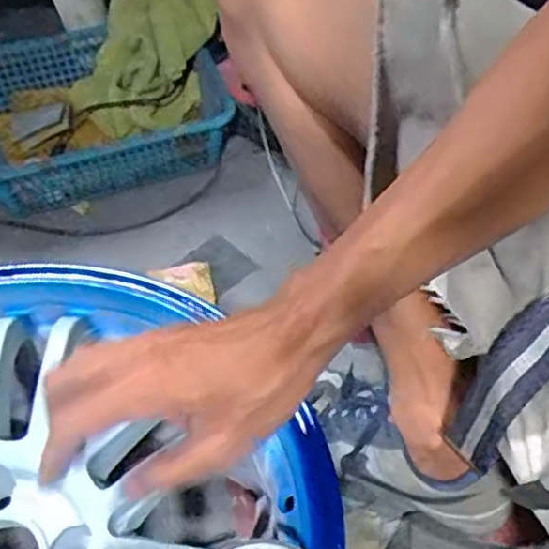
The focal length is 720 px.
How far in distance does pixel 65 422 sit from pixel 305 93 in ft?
0.854

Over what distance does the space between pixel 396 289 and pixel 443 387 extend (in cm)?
20.3

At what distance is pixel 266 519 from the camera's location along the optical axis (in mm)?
572

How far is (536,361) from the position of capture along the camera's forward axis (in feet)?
1.239

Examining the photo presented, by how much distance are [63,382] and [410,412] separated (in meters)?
0.286

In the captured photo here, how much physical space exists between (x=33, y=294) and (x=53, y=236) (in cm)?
29.1

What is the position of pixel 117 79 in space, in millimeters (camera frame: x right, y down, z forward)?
(-173, -218, 864)

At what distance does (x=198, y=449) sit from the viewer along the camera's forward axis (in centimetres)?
37.7

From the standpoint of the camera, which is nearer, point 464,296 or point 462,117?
point 462,117

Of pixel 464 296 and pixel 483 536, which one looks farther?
pixel 483 536

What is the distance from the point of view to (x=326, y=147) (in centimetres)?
50.2

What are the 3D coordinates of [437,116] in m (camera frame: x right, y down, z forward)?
(0.102, -0.096, 0.446)

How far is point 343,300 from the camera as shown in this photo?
37.6cm

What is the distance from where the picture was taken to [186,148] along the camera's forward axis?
866 millimetres

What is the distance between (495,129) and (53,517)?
365 millimetres

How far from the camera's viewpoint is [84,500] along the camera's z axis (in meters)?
0.466

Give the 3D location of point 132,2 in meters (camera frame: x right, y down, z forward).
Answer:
(-0.156, -0.305, 0.869)

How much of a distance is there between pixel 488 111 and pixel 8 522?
0.397 m

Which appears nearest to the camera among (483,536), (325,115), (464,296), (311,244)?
(464,296)

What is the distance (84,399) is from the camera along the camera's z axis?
0.380 m

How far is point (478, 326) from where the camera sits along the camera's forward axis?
0.436m

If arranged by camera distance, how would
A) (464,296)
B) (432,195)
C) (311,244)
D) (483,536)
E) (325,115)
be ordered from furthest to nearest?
(311,244)
(483,536)
(325,115)
(464,296)
(432,195)

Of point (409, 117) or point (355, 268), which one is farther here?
point (409, 117)
